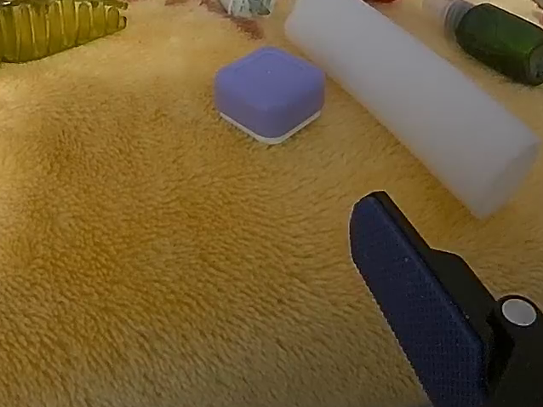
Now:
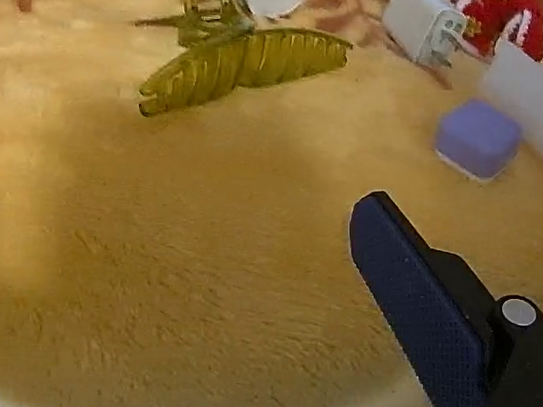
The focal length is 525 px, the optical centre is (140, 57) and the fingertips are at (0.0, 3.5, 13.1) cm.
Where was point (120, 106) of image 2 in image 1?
out of view
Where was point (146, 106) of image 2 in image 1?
out of view
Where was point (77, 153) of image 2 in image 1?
out of view
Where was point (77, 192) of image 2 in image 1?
out of view
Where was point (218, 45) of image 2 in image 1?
out of view
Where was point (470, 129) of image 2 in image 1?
[250, 81]
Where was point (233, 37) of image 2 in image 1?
out of view
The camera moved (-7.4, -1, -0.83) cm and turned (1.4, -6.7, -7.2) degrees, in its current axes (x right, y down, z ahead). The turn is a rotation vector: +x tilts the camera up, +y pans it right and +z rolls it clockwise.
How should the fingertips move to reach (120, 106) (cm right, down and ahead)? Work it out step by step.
Same point in image 1: out of view, so can't triangulate
Depth ≈ 20.1 cm
Right of the camera = (x - centre x) * depth / focal length = (120 - 140) * 20.1 / 525 = -0.8 cm
Down from the camera = (y - centre y) * depth / focal length = (106 - 57) * 20.1 / 525 = 1.9 cm
Offset = (right, down, depth) - fingertips = (-0.8, 1.9, 20.1) - (0.0, 3.5, 13.1) = (-0.8, -1.6, 7.0) cm
If I closed now, would that point be between the fingertips? no
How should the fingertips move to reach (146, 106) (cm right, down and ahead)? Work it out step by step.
Same point in image 1: out of view, so can't triangulate
Depth ≈ 19.1 cm
Right of the camera = (x - centre x) * depth / focal length = (146 - 140) * 19.1 / 525 = 0.2 cm
Down from the camera = (y - centre y) * depth / focal length = (106 - 57) * 19.1 / 525 = 1.8 cm
Offset = (right, down, depth) - fingertips = (0.2, 1.8, 19.1) - (0.0, 3.5, 13.1) = (0.2, -1.7, 6.0) cm
If I closed now, would that point be between the fingertips? no
